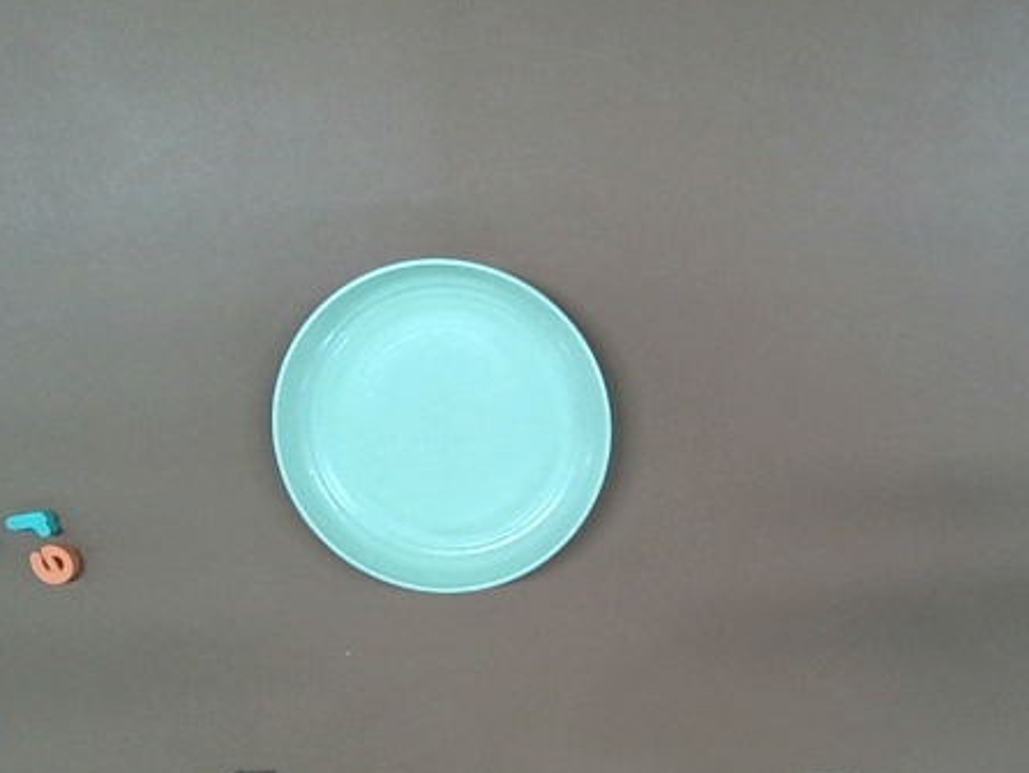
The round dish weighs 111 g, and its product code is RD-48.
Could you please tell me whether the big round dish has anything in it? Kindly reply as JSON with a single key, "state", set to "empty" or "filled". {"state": "empty"}
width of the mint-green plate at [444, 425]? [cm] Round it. 20 centimetres
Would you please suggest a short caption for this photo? Mint-green plate beside two small colourful pieces
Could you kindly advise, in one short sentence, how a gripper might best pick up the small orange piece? Pinch it gently by its outer sides from above, taking care not to knock the blue piece next to it.
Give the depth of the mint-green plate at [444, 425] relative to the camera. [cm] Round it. 54 centimetres
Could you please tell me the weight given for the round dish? 111 g
